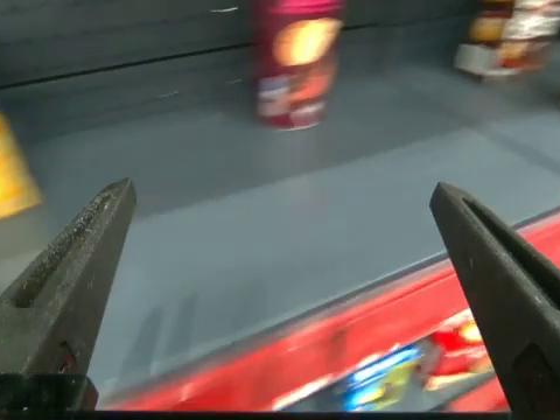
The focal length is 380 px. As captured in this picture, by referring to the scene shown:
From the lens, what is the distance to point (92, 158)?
0.322m

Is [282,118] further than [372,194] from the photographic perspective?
Yes

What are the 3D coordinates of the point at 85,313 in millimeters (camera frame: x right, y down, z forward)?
(-45, 24, 85)

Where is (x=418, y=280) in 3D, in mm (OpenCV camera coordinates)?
(82, 42, 235)

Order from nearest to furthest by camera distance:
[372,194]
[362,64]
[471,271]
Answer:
1. [471,271]
2. [372,194]
3. [362,64]

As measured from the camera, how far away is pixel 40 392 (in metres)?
0.061

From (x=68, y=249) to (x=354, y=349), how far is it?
16.2 centimetres

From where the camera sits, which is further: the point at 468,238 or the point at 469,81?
the point at 469,81

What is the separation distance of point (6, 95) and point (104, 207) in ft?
0.962

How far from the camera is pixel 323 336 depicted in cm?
20.5

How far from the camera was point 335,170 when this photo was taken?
12.60 inches

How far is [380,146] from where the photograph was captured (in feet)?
1.154

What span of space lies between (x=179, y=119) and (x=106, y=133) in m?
0.070

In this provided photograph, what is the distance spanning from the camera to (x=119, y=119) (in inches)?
14.36

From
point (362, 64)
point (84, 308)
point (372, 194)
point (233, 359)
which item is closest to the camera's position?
point (84, 308)

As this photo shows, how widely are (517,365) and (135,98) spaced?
1.189 feet

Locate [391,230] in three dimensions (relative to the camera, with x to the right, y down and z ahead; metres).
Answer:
(0.076, 0.014, 0.267)

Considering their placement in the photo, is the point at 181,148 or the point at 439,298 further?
the point at 181,148

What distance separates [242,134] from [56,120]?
172 mm

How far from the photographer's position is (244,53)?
38.0cm

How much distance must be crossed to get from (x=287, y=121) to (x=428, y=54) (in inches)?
9.28

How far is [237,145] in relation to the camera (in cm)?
34.5

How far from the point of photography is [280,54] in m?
0.331
